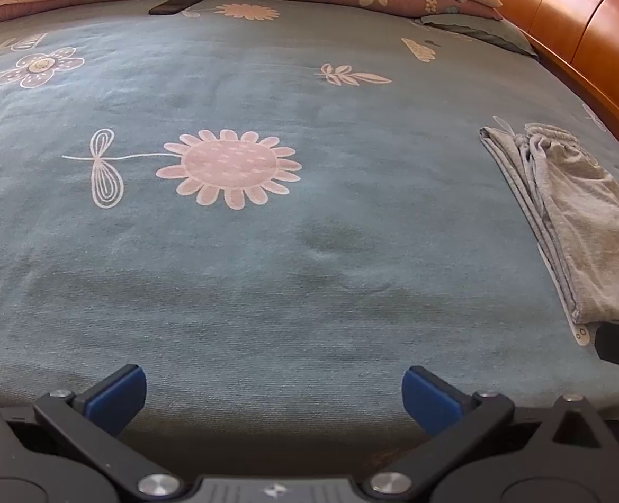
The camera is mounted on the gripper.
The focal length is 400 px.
Of the point at (528, 108) and the point at (5, 264), which one is farther from the camera?
=> The point at (528, 108) is more distant.
From the camera, how far is the point at (226, 344)?
=> I'd say 26.9 cm.
Can you tell if the point at (61, 16) is closer to the camera than the point at (120, 470)? Yes or no?
=> no
How much farther from the viewer is the point at (157, 109) than the point at (489, 235)?
=> 6.3 cm farther.
Could you tell me how far apart the point at (120, 470) and the point at (61, 16) really are?
=> It's about 112.0 cm.
